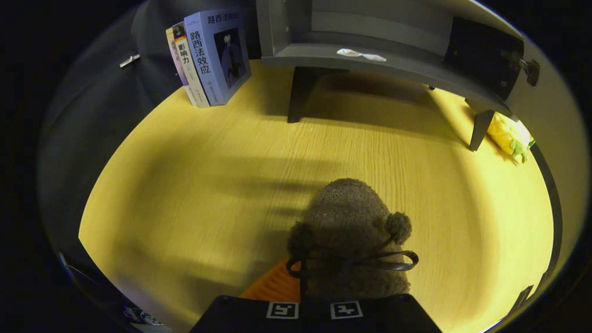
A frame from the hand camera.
Which object lies further away from the lens, the small white scrap near (356, 54) or the fuzzy brown shoe near (349, 234)? Tell me briefly. -> The small white scrap is farther.
Taking the spot at (346, 211) as the closer one, how much farther is the spot at (288, 63)? Tell me briefly. -> Roughly 1.7 inches farther from the camera.
Please report the distance between the lens and the spot at (456, 216). Tell me briefly. -> 7.1 inches from the camera.
